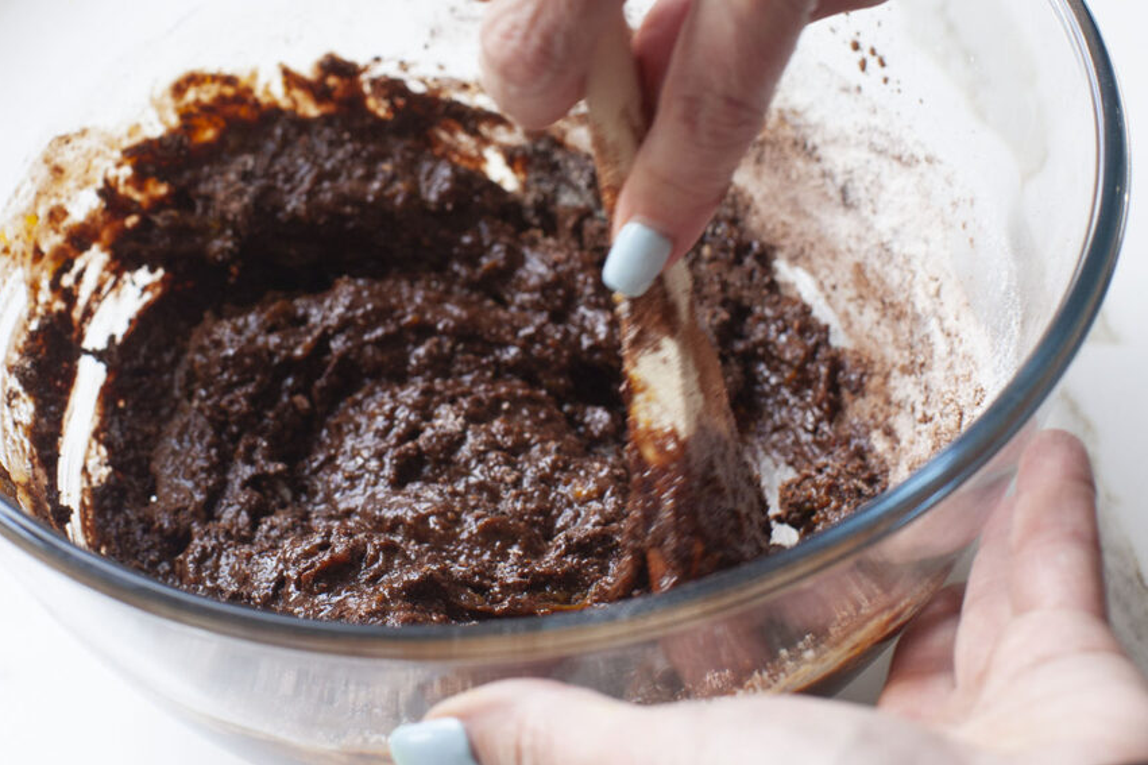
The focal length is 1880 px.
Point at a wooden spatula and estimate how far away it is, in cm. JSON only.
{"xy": [671, 377], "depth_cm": 32.9}
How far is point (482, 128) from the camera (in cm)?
40.6
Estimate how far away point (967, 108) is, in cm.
33.7
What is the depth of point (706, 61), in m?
0.264
